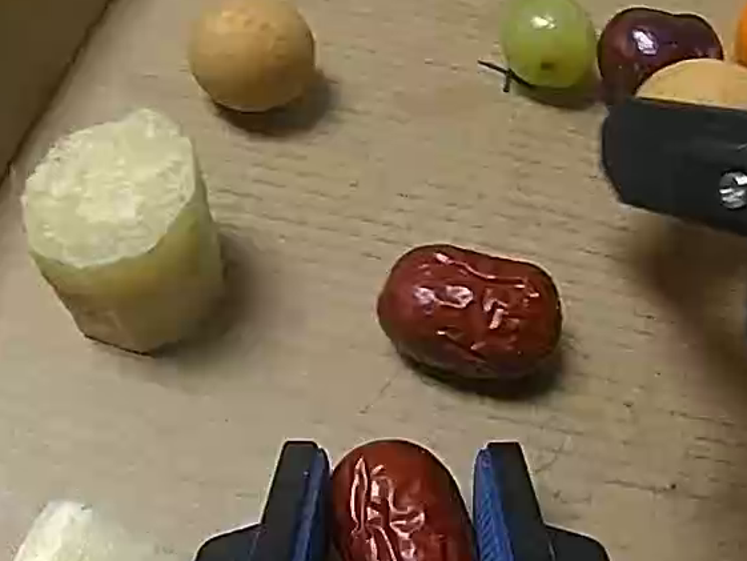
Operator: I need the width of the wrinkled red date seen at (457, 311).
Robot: That'd be about 0.021 m.
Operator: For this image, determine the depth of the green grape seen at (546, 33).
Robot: That's 0.174 m.
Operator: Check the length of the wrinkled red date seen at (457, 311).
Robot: 0.031 m.
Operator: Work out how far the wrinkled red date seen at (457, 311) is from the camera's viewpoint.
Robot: 0.134 m, roughly.
